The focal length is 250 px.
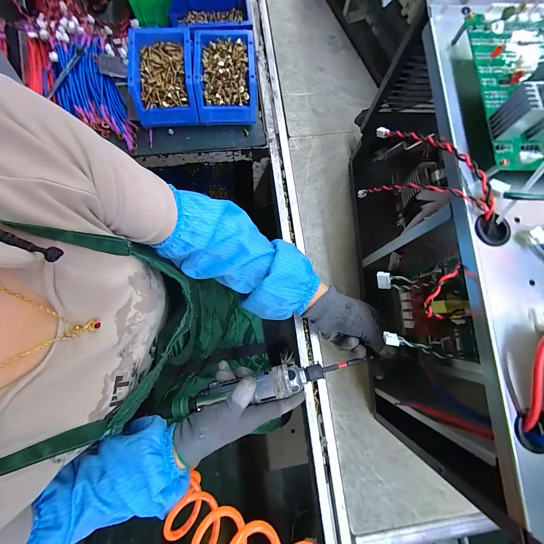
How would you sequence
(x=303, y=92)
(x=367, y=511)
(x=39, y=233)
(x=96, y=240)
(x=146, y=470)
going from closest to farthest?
1. (x=39, y=233)
2. (x=96, y=240)
3. (x=146, y=470)
4. (x=367, y=511)
5. (x=303, y=92)

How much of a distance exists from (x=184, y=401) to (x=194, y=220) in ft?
0.819

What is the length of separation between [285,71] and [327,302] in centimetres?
51.9

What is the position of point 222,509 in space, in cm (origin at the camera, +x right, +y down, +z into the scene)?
(-5.6, 26.7, 27.7)

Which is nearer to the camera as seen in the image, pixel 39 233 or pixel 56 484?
pixel 39 233

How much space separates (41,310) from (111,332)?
0.190 ft

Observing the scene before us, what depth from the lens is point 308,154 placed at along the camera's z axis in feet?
1.649

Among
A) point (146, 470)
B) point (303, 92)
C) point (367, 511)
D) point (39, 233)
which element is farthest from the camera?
point (303, 92)

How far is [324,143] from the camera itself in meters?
0.511

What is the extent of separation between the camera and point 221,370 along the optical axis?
362 millimetres

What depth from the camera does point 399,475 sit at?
39.2 cm

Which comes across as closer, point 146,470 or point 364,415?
point 146,470

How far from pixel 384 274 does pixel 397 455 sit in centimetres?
31.3

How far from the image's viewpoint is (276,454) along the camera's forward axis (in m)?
0.923

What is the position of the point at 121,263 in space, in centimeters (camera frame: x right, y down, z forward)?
(-14.0, -0.8, 22.9)

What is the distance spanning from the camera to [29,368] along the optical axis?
0.177 metres

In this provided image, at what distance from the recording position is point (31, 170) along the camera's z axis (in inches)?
6.35

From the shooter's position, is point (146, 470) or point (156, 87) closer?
point (146, 470)

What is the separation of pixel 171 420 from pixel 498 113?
0.495 meters

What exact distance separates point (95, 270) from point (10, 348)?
72 millimetres

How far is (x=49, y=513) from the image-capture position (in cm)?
25.5

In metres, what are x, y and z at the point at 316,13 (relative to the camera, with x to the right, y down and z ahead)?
(0.102, -0.590, 0.563)

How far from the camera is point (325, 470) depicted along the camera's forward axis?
0.400m
